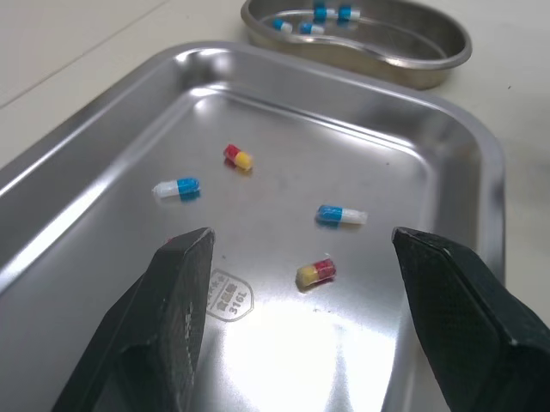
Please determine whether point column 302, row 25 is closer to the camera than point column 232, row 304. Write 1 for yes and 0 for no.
0
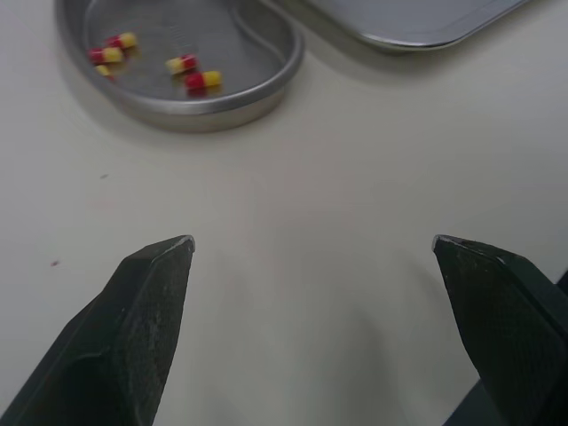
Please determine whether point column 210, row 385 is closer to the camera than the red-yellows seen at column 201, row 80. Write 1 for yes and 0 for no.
1
